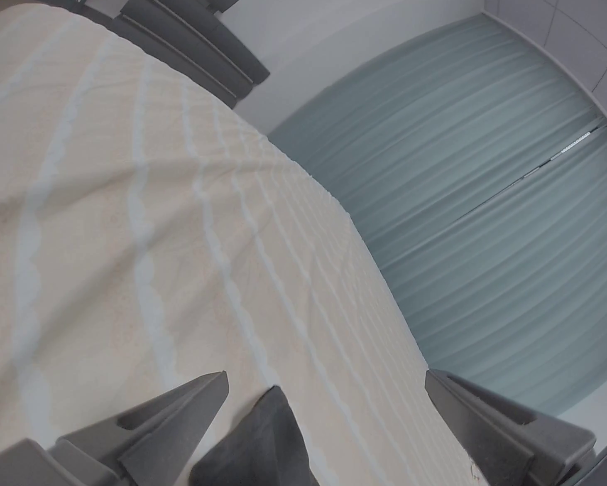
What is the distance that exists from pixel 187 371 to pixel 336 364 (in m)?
0.196

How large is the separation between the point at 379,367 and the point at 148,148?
476 mm

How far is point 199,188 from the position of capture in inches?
8.79

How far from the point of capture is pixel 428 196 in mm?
1327

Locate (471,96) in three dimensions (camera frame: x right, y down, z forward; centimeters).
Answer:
(127.2, -120.4, 123.0)

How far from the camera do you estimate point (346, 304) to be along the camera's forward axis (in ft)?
1.314

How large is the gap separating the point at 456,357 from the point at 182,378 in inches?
62.29

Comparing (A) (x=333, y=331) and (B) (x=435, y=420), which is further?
(B) (x=435, y=420)

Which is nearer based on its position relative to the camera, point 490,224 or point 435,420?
point 435,420

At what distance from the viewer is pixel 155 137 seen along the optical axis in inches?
7.77

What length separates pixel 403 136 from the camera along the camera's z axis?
1.463 meters

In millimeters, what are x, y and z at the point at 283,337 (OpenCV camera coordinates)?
(-21, 94, 203)

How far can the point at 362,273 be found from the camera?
0.686 metres

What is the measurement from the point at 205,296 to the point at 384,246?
141.6cm

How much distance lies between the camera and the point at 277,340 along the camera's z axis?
193 millimetres

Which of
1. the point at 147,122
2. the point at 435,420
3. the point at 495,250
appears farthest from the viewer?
the point at 495,250

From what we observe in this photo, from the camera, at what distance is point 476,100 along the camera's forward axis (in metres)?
1.211

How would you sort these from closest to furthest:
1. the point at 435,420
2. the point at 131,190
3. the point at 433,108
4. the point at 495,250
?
the point at 131,190 → the point at 435,420 → the point at 495,250 → the point at 433,108

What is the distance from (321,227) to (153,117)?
42.6 centimetres

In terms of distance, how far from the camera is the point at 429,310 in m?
1.213

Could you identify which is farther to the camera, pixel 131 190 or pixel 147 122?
pixel 147 122

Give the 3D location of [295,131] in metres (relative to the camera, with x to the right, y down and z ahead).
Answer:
(-0.085, -1.054, 1.947)

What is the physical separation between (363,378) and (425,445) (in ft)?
1.033
